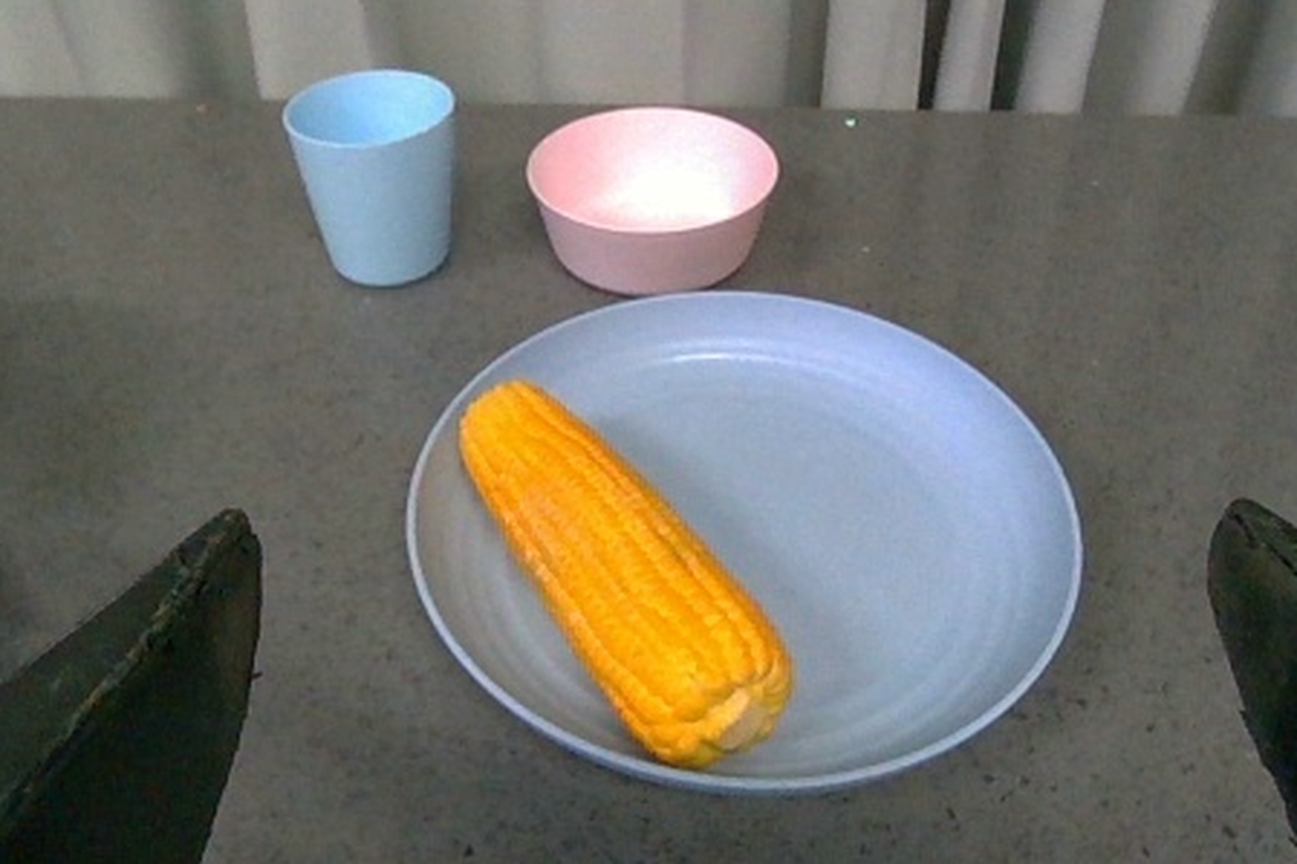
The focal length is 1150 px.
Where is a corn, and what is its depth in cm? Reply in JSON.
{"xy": [688, 663], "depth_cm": 31.5}
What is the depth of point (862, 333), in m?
0.468
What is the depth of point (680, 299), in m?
0.483
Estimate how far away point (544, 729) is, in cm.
31.4
